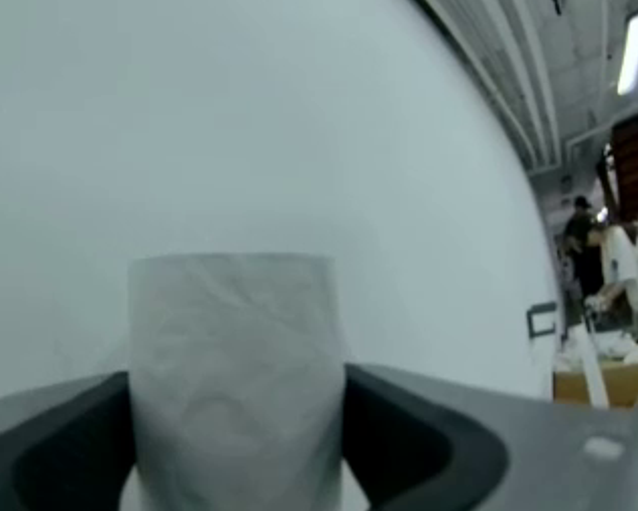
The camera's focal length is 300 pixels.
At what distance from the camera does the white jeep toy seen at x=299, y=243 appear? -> no white jeep toy in this image
So is the roll seen at x=235, y=419 further from the camera than 4 cm, would you say? Reply YES or NO. -> YES
